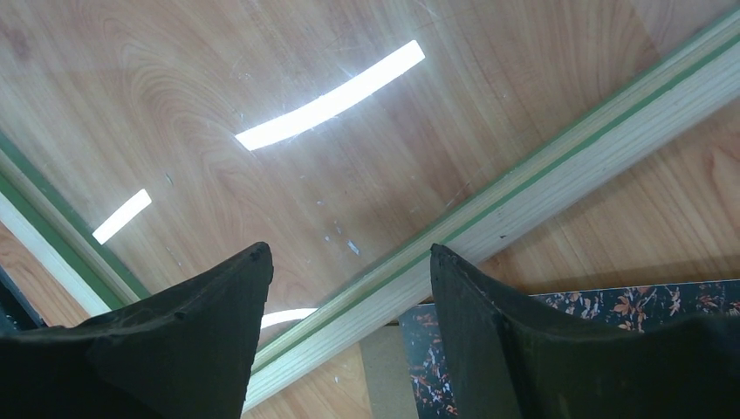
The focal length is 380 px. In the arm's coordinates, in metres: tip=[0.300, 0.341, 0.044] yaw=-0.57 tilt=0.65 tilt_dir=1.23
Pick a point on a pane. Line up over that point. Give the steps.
Pane: pixel (305, 157)
Where the gripper would land: (365, 230)
Gap right in the image ~ -0.028 m
Gap up in the image ~ 0.034 m
Image right, in the arm's axes = (cos(yaw), sin(yaw)) = (cos(-0.57), sin(-0.57)) = (0.842, -0.540)
Image up, in the arm's axes = (-sin(yaw), cos(yaw)) = (0.540, 0.842)
Move = gap right * image right + gap up * image up = -0.028 * (0.842, -0.540) + 0.034 * (0.540, 0.842) = (-0.005, 0.044) m
New position = tip + move = (0.300, 0.341) + (-0.005, 0.044) = (0.295, 0.385) m
Length of the move = sqrt((-0.005)**2 + 0.044**2) = 0.044 m
Lined up before moving (within 0.02 m)? 0.044 >= 0.02, so no
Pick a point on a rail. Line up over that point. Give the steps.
Rail: pixel (593, 148)
Where the gripper would land: (365, 230)
Gap right in the image ~ 0.086 m
Gap up in the image ~ 0.042 m
Image right, in the arm's axes = (cos(yaw), sin(yaw)) = (cos(-0.57), sin(-0.57)) = (0.842, -0.540)
Image up, in the arm's axes = (-sin(yaw), cos(yaw)) = (0.540, 0.842)
Move = gap right * image right + gap up * image up = 0.086 * (0.842, -0.540) + 0.042 * (0.540, 0.842) = (0.095, -0.011) m
New position = tip + move = (0.300, 0.341) + (0.095, -0.011) = (0.395, 0.330) m
Length of the move = sqrt(0.095**2 + (-0.011)**2) = 0.096 m
Lined up before moving (within 0.02 m)? 0.096 >= 0.02, so no
